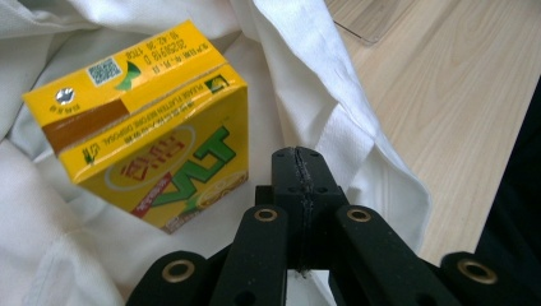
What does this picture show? A yellow VLT drink carton rests on a crumpled white cloth on a light wooden surface, with a black gripper reaching in from the bottom of the view.
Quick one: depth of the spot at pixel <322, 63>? About 13.4 centimetres from the camera.
